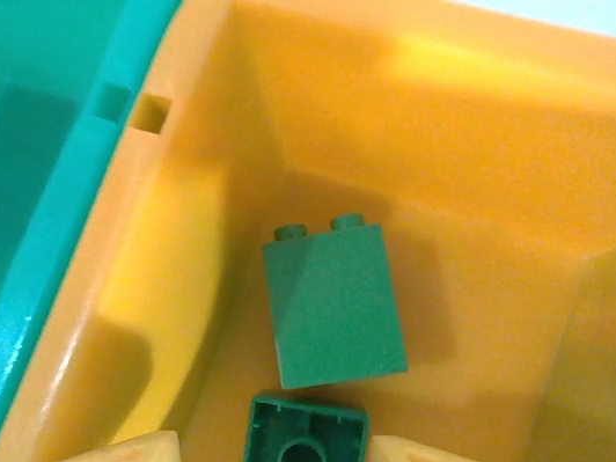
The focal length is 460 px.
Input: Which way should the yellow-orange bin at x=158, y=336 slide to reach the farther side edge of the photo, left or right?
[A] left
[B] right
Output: [B]
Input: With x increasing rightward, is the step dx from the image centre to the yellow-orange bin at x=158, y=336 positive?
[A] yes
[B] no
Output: [B]
